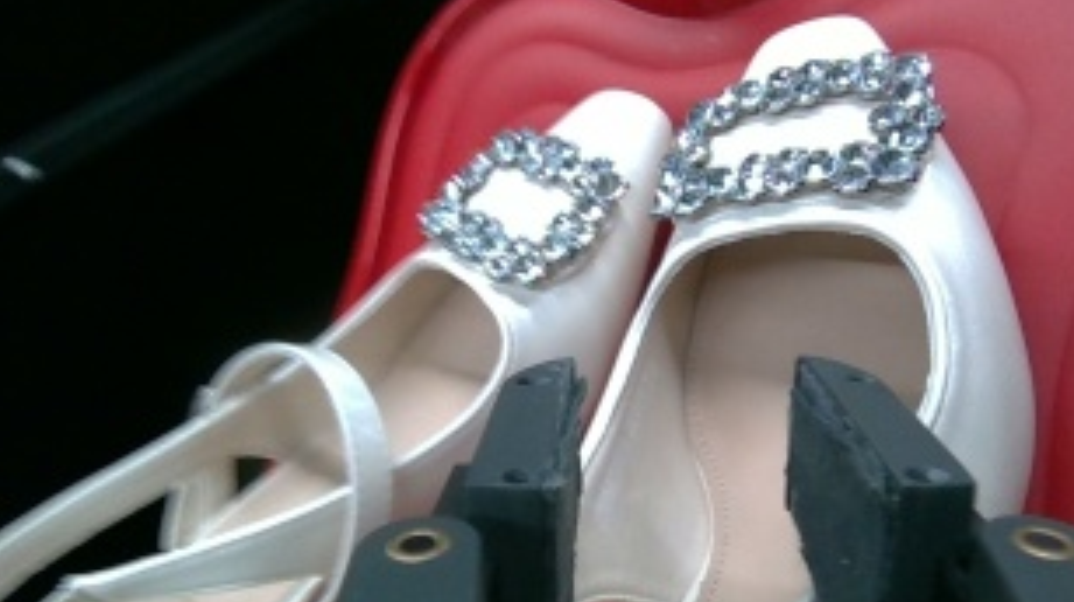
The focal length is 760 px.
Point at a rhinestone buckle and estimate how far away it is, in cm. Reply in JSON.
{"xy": [519, 260], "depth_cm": 18.1}
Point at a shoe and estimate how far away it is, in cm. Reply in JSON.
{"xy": [355, 407], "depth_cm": 16.7}
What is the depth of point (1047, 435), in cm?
14.7
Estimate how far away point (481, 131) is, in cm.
27.2
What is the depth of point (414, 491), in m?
0.169
